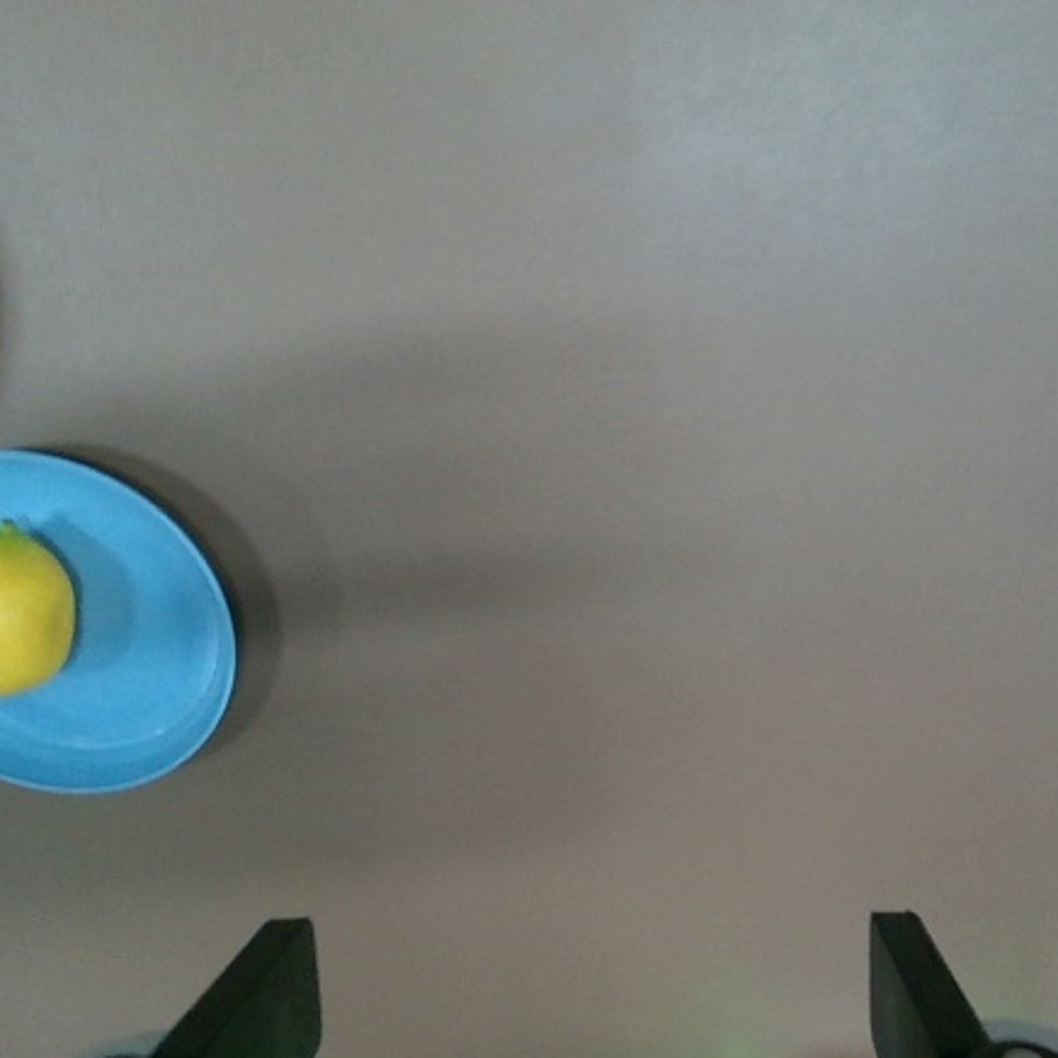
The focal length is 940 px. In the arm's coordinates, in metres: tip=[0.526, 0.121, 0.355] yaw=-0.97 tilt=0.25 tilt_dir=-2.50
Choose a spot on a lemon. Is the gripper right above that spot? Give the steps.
Lemon: pixel (3, 595)
Spot straight below the gripper: (623, 460)
Error right in the picture ≈ -0.304 m
Error up in the picture ≈ -0.049 m
Picture right, in the arm's axes = (cos(yaw), sin(yaw)) = (cos(-0.97), sin(-0.97)) = (0.565, -0.825)
Picture up, in the arm's axes = (-sin(yaw), cos(yaw)) = (0.825, 0.565)
Move = error right × picture right + error up × picture up = -0.304 × (0.565, -0.825) + (-0.049) × (0.825, 0.565) = (-0.212, 0.223) m
Goal = tip + move = (0.526, 0.121) + (-0.212, 0.223) = (0.314, 0.344) m
Length of the move = √((-0.212)² + 0.223²) = 0.308 m
Lined up (within 0.02 m)? 0.308 ≥ 0.02, so no
